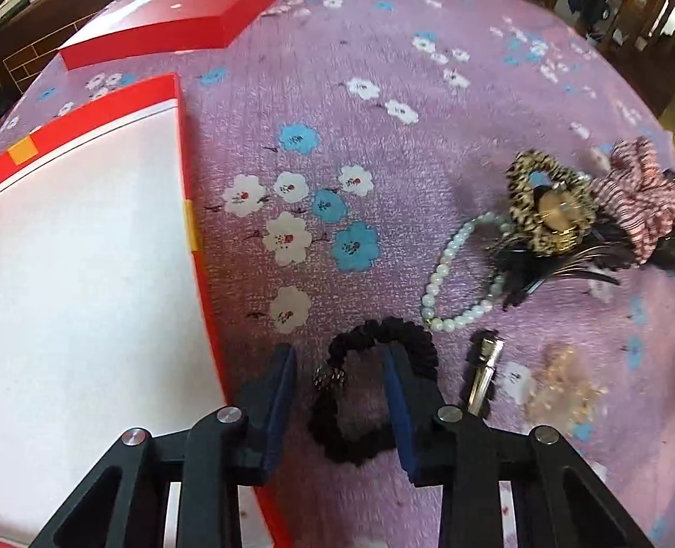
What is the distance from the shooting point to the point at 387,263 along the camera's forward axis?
15.1cm

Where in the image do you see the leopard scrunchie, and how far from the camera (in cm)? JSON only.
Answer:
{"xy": [544, 211], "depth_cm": 11.5}

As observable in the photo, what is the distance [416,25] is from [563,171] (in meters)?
0.249

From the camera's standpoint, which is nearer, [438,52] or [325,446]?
[325,446]

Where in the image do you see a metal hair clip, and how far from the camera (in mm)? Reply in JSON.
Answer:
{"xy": [484, 370], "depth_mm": 127}

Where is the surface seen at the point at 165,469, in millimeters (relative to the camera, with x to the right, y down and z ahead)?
(-43, 49, 62)

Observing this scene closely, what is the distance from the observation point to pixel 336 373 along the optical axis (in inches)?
4.97

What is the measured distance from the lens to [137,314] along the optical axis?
0.418ft

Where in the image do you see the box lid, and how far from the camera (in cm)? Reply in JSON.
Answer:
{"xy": [174, 16], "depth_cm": 20.1}

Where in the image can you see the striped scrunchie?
(645,206)

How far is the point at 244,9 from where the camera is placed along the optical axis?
0.746 ft

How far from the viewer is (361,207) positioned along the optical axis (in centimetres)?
16.2

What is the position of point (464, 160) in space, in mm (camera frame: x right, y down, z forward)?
(78, -70, 181)

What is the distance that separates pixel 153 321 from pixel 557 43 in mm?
585

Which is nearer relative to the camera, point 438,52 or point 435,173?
point 435,173

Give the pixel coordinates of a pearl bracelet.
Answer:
[454, 280]

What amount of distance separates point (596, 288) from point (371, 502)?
17.2cm

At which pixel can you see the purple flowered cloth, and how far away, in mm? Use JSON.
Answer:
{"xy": [396, 74], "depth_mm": 215}

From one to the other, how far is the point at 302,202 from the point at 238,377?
90 mm

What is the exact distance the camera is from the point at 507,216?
16.7cm

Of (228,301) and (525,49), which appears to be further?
(525,49)

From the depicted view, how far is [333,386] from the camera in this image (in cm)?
12.4

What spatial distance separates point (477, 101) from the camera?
0.210 m
